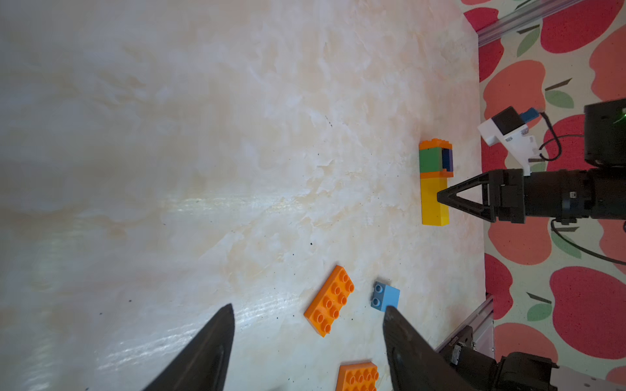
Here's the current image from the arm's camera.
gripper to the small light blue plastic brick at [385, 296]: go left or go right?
right
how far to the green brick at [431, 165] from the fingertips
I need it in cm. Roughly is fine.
37
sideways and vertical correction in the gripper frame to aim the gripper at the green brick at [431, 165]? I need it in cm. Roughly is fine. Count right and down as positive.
21, 4
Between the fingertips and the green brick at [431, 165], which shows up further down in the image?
the fingertips
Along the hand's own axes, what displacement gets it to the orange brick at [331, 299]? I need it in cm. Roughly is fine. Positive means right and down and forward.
2, 12, 10
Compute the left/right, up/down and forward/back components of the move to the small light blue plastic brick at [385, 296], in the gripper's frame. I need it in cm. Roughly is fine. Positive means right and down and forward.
10, 16, 14
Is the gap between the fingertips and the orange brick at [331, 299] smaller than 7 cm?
nope
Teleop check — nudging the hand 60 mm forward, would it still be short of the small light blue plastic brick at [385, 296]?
yep
